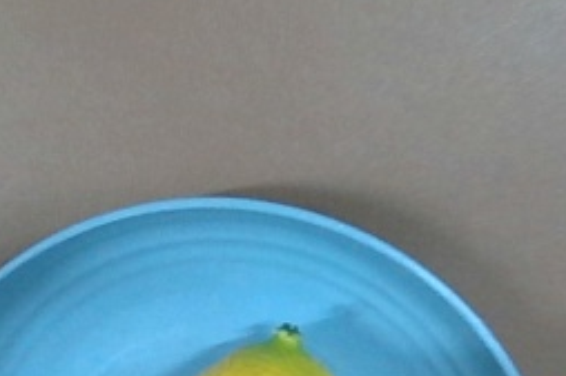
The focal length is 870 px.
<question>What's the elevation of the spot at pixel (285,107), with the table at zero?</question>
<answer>0.0 centimetres</answer>
